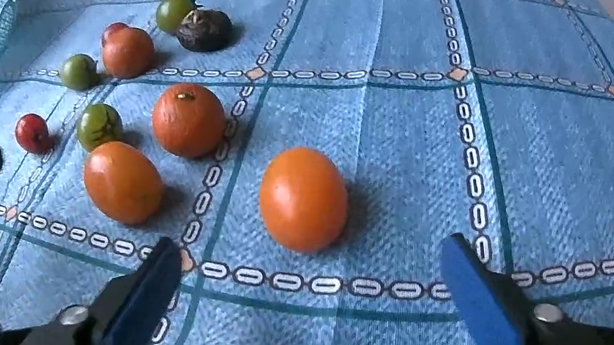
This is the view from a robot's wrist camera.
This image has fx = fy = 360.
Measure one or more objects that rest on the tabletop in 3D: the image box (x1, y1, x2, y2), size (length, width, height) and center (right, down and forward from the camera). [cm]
- orange oval fruit: [259, 147, 348, 253]; [3.5, 3.2, 2.8]; [-0.1, 1.4, 14.3] cm
- orange oval fruit: [83, 141, 164, 225]; [3.3, 2.9, 3.4]; [-8.3, 1.1, 15.4] cm

